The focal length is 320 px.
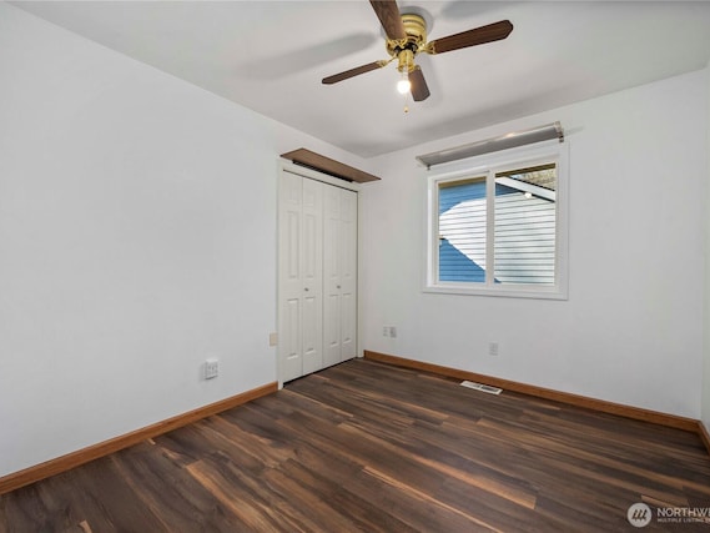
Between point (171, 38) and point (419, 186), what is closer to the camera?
point (171, 38)

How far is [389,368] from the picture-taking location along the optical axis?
362 centimetres

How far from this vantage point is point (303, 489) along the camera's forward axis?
1651 mm

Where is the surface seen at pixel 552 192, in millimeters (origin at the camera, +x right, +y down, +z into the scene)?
(1751, -657, 2938)

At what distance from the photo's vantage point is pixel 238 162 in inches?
105

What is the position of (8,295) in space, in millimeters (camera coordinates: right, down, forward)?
(-1795, 148, 1591)

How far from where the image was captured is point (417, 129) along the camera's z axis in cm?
322

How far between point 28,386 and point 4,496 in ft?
1.71

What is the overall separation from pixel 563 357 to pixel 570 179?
1.51 meters

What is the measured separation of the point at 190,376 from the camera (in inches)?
92.7

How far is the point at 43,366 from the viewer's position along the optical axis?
1.70m

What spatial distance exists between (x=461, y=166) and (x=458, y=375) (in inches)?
84.2

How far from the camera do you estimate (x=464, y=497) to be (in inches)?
63.8

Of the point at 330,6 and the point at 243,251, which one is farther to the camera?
the point at 243,251

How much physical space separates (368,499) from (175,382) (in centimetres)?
156

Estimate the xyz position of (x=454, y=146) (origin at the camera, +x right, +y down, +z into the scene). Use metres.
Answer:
(1.00, -1.21, 3.30)

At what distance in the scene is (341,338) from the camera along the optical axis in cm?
381

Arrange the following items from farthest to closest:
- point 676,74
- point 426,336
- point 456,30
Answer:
1. point 426,336
2. point 676,74
3. point 456,30

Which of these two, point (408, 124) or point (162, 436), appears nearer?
point (162, 436)

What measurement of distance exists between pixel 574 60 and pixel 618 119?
0.76m

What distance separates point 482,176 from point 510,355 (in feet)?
5.81

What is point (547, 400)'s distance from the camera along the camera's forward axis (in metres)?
2.83

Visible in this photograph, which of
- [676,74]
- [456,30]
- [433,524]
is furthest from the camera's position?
[676,74]
